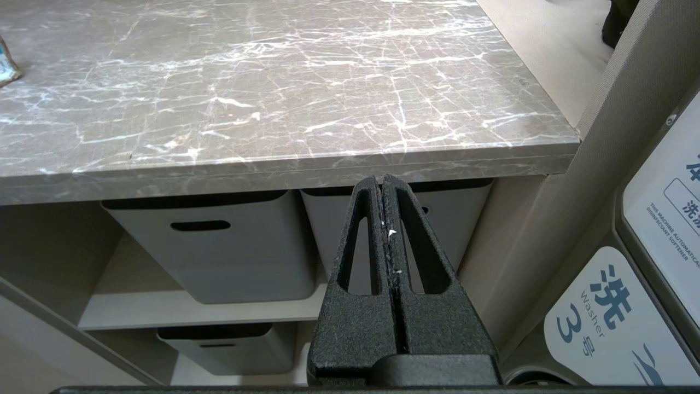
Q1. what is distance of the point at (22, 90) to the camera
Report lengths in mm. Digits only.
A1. 404

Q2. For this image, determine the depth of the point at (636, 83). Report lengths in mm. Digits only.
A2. 255

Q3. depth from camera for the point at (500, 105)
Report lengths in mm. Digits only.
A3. 333

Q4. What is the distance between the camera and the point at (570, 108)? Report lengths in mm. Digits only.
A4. 327

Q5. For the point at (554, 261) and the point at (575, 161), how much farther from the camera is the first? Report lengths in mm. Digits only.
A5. 113

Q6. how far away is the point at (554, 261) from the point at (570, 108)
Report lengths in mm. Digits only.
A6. 193

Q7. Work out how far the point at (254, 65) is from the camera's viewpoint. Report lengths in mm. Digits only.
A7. 415

